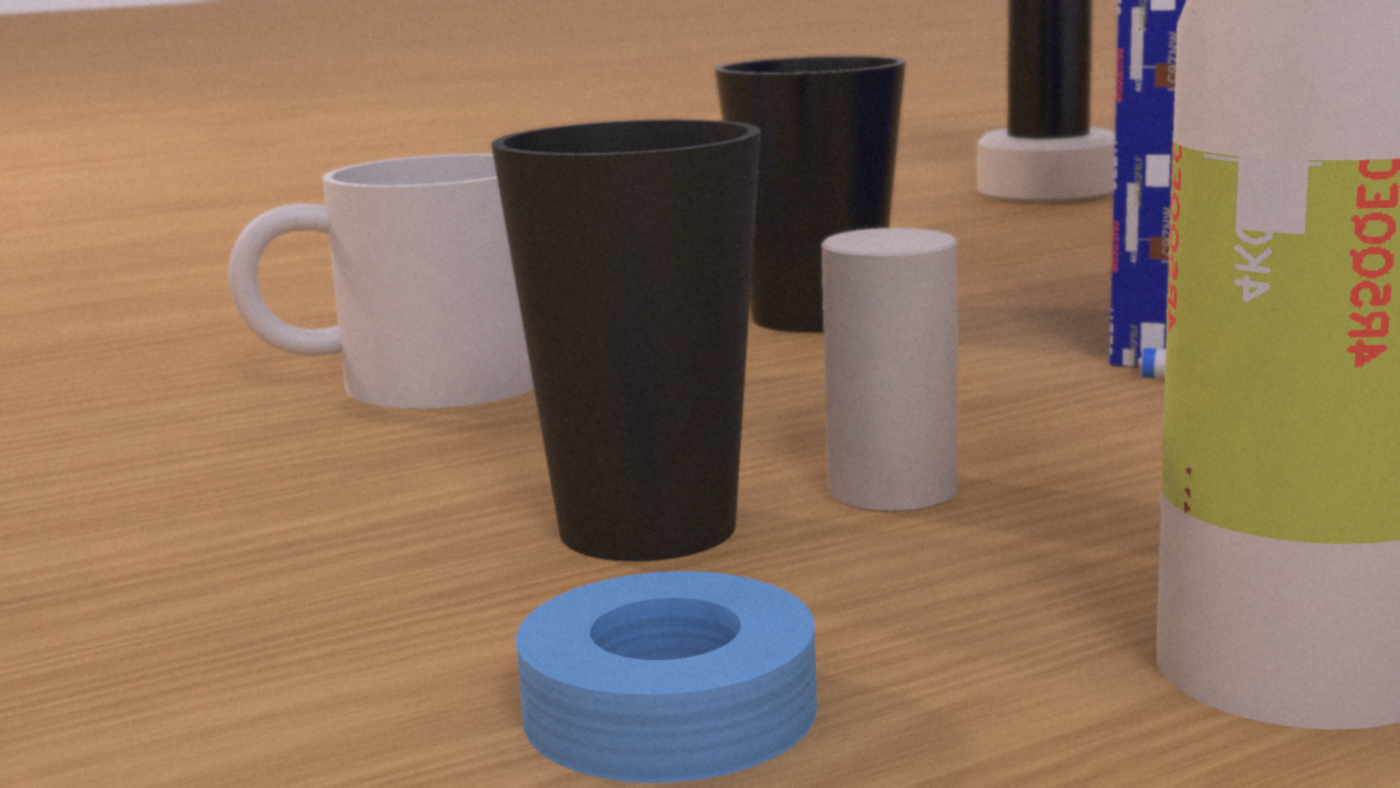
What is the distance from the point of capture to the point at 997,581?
41.8 cm

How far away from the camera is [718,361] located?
431mm

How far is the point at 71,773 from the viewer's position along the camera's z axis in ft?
1.124

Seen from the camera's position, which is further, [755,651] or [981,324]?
[981,324]

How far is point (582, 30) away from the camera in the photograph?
264.8 centimetres

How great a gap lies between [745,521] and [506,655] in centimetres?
10.1

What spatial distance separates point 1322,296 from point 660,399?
0.170 metres

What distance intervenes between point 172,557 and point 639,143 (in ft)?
0.566

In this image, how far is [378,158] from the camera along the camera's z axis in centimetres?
125.5

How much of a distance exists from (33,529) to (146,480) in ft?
0.151

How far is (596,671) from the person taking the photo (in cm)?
33.4

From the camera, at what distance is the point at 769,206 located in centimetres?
66.0

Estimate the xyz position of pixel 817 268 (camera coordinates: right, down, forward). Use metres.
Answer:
(0.047, -0.050, 0.664)

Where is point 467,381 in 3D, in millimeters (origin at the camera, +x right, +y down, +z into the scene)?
(-82, -4, 592)

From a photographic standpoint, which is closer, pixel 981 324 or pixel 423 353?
pixel 423 353

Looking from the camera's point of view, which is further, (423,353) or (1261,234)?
(423,353)

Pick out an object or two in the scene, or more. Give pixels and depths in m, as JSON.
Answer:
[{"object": "cylinder", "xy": [890, 368], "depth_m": 0.458}]

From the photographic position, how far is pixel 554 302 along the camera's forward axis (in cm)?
42.2
